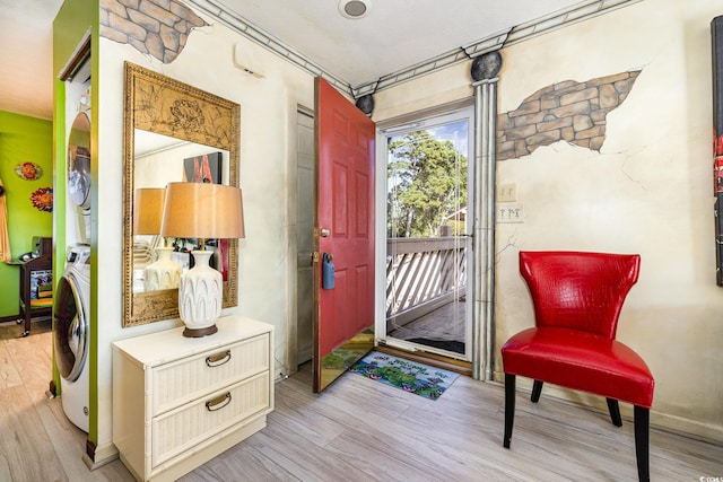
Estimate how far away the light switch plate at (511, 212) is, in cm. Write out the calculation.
Opposite edges: (496, 212), (523, 212)
True size ≈ 19.8 cm
Size in pixels = 523 − 496 = 27 px
Focal length ≈ 310 px
Depth = focal length × true size ÷ size in pixels = 310 × 19.8 ÷ 27 = 227.3 cm
